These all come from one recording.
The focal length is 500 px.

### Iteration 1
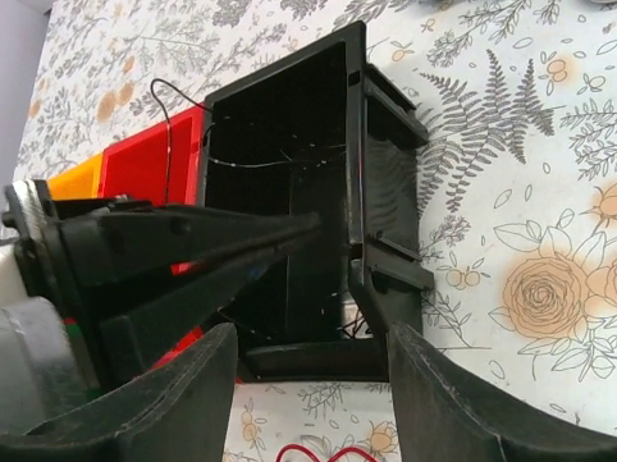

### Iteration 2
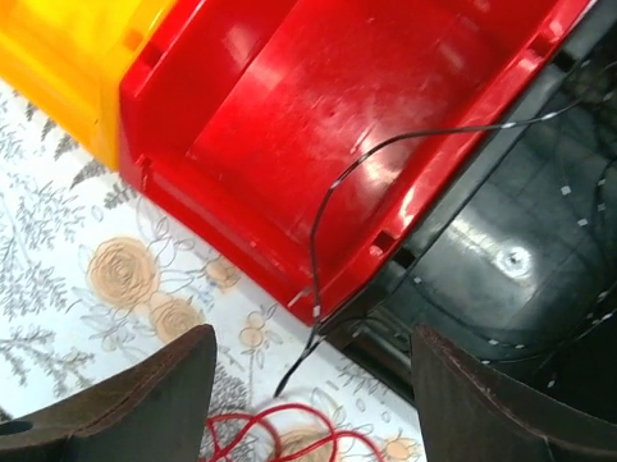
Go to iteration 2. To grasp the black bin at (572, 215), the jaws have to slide right.
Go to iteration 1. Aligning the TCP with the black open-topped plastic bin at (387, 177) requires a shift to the right.
